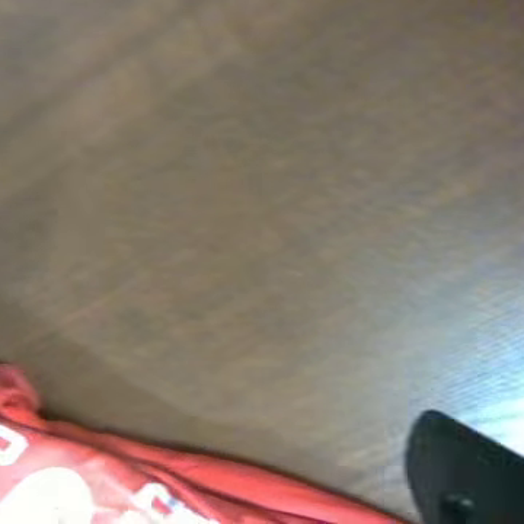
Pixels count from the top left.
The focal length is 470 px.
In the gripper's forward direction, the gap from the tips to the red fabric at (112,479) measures 12.6 cm.
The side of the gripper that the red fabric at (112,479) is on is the left.
